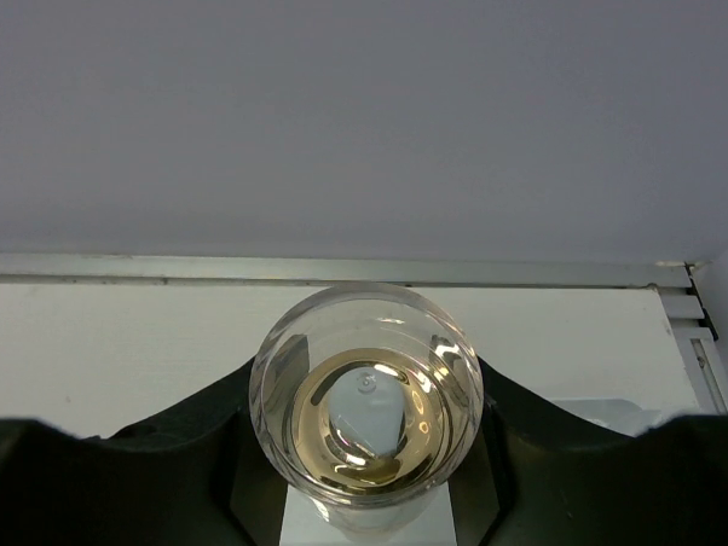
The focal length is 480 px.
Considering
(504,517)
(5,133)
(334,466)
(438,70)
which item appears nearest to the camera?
(504,517)

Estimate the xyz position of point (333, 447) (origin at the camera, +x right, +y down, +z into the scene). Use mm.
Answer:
(-6, 34, 92)

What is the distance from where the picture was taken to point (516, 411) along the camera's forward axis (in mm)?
83

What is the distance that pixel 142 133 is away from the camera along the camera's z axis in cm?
29.2

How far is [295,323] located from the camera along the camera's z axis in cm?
10.2

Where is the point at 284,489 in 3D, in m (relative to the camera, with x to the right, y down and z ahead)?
(-0.020, 0.056, 0.121)

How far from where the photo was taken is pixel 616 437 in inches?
2.60

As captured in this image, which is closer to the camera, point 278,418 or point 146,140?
point 278,418

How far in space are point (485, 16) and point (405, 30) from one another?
0.127 ft

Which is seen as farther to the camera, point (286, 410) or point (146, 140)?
point (146, 140)

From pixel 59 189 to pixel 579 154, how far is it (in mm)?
356

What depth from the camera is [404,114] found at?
28.0cm

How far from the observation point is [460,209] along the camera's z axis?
1.163ft

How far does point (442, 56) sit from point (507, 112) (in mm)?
57

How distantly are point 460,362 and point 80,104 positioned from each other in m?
0.279

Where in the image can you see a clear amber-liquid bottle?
(365, 393)

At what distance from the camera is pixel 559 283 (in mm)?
394

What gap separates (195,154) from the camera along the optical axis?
0.307 m
